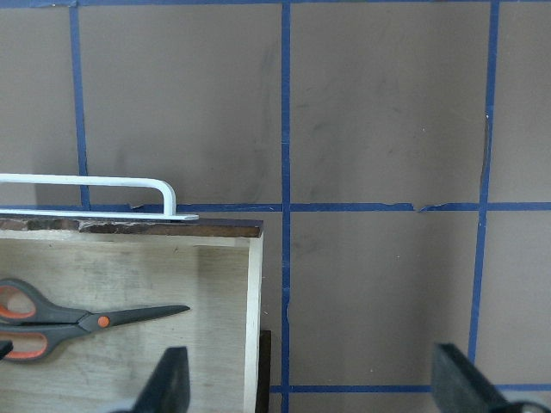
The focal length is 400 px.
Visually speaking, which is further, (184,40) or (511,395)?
(511,395)

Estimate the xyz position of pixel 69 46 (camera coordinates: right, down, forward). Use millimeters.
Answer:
(-245, -183, 460)

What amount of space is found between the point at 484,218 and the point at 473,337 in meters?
0.154

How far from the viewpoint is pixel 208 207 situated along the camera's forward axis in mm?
485

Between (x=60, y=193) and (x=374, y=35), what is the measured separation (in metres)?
0.418

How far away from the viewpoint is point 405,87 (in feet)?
1.517

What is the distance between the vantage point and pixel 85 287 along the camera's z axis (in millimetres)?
364

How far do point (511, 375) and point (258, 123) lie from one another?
0.455 m

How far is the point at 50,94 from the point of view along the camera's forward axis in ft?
1.535

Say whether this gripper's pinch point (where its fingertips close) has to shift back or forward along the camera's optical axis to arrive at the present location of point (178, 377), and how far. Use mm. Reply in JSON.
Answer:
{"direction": "back", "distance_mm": 30}

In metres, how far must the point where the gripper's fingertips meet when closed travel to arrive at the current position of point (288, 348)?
0.371

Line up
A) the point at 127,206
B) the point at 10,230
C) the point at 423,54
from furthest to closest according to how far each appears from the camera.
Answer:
the point at 127,206 > the point at 423,54 > the point at 10,230

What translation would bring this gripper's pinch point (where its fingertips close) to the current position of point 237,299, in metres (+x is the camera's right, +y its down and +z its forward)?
(-0.050, 0.027, 0.200)

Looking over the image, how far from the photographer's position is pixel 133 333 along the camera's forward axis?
367 millimetres

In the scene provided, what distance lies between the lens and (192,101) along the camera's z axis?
1.534 ft

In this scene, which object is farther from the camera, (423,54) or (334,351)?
(334,351)

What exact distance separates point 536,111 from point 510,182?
0.088 meters

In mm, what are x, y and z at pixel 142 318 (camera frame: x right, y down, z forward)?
(-125, 104, 361)

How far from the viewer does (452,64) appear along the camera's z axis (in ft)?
1.503

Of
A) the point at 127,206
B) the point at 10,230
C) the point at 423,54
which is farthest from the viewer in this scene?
the point at 127,206

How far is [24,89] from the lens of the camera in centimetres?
46.7

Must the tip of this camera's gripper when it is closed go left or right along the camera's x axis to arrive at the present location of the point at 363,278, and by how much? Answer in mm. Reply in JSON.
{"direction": "right", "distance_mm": 93}

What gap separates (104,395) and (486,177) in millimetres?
476

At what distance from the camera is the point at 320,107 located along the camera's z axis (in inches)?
18.38

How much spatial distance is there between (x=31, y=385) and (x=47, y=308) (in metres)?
0.085

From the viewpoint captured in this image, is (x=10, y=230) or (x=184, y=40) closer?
(x=10, y=230)

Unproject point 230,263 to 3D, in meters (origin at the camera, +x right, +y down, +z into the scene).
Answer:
(-0.045, 0.054, 0.356)
